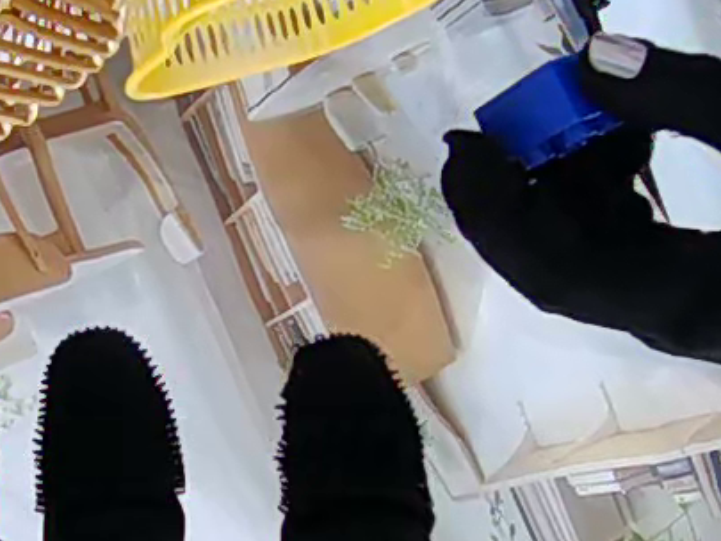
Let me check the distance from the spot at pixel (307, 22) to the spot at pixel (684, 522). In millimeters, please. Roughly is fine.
1072mm

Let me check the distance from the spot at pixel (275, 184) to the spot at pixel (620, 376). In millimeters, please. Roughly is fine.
512mm

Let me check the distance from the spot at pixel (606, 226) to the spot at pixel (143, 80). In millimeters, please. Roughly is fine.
158mm

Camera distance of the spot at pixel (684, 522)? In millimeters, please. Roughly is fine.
1321mm

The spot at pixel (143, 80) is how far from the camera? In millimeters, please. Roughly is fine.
337mm

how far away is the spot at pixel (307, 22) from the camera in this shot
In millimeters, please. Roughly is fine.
435mm

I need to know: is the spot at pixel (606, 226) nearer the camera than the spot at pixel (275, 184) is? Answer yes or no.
yes

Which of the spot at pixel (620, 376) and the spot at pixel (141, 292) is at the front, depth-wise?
the spot at pixel (141, 292)

